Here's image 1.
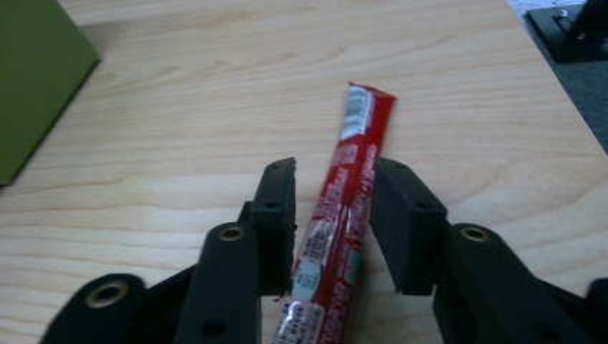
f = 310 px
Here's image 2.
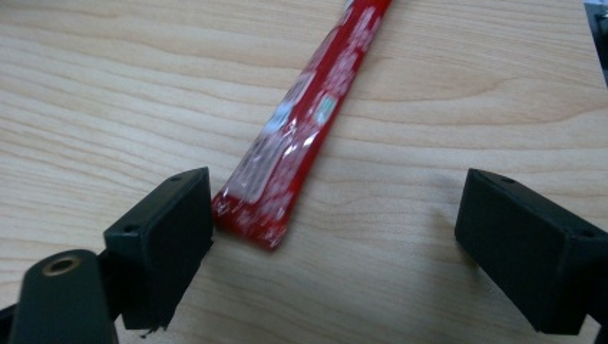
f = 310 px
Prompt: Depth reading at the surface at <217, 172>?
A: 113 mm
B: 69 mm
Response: A

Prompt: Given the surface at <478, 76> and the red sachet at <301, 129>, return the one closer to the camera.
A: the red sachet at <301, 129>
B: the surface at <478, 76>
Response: A

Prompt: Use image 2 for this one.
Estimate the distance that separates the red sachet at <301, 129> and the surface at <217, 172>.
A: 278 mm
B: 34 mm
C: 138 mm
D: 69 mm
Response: B

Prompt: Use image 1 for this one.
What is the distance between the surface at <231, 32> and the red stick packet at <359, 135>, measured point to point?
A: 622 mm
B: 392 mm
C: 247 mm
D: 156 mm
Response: D

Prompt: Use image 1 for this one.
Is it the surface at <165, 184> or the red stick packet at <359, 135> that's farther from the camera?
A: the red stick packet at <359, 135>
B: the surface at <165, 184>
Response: B

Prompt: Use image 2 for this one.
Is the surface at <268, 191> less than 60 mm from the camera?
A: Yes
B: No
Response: B

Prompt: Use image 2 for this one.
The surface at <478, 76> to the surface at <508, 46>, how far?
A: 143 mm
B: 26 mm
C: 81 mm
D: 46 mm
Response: B

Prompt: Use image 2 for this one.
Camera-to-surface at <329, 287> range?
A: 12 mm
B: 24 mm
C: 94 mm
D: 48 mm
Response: C

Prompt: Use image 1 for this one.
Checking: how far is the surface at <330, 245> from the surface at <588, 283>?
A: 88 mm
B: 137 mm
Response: A

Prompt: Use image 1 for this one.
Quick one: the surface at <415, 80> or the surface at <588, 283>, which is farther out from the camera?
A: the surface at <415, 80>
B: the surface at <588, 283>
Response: A

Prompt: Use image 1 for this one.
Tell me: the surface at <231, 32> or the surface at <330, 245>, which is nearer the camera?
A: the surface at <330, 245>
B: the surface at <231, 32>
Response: A

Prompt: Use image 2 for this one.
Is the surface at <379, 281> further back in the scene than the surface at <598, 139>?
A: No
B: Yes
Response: A

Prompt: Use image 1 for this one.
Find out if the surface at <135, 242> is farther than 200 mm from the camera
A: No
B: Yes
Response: A

